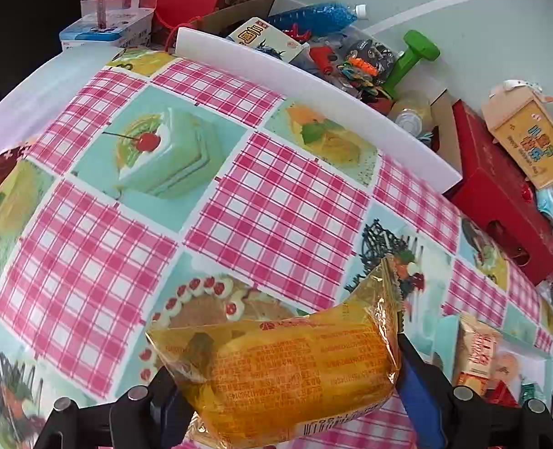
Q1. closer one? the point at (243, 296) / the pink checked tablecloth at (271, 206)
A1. point at (243, 296)

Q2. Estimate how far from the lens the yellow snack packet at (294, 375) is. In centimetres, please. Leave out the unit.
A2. 8.0

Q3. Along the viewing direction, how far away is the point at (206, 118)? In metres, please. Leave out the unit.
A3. 0.238

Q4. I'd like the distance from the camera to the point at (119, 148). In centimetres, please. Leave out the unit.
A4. 20.6

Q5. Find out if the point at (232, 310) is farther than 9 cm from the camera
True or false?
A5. true

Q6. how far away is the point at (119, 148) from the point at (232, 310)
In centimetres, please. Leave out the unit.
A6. 16.5

